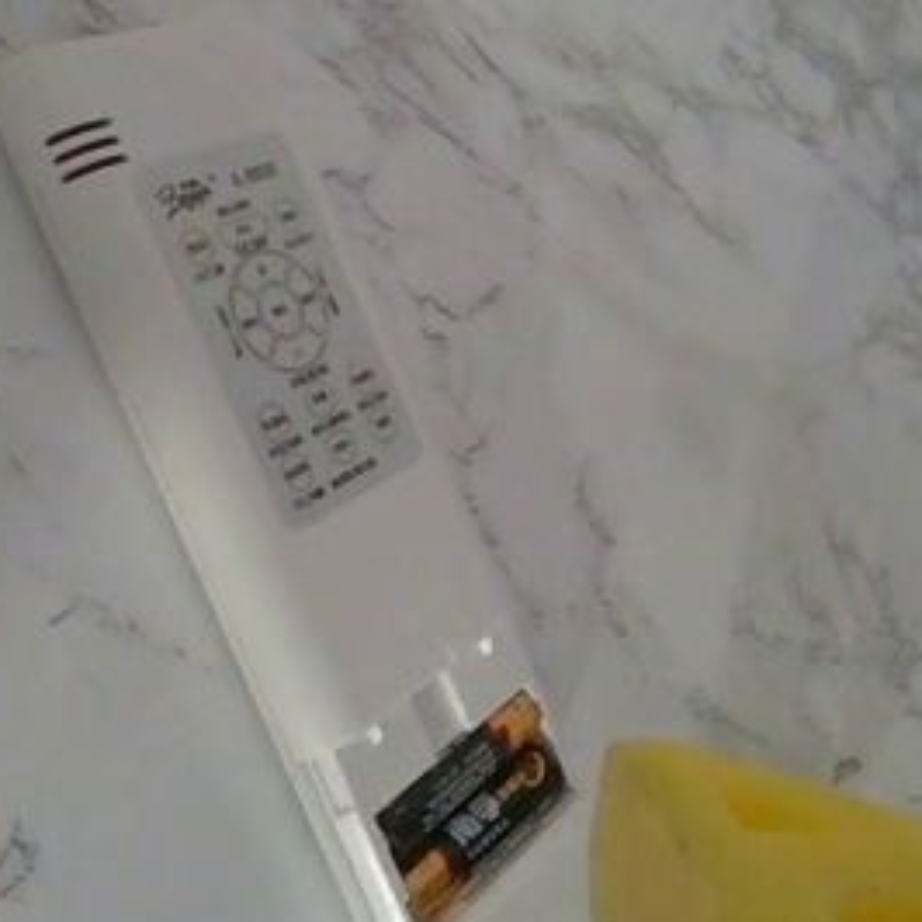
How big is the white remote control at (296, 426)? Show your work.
Real size ≈ 14.8 cm
Edges: (122, 37), (496, 872)
Size in pixels = √((496 − 122)² + (872 − 37)²) = 915 px
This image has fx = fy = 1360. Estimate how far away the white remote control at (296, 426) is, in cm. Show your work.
Distance = focal length × real size / size in pixels = 1360 × 14.8 / 915 = 22.0 cm
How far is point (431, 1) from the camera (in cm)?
30.1
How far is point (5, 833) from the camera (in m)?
0.184
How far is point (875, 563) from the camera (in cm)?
36.1
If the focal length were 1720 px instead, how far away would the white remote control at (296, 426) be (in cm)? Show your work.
Distance = focal length × real size / size in pixels = 1720 × 14.8 / 915 = 27.8 cm
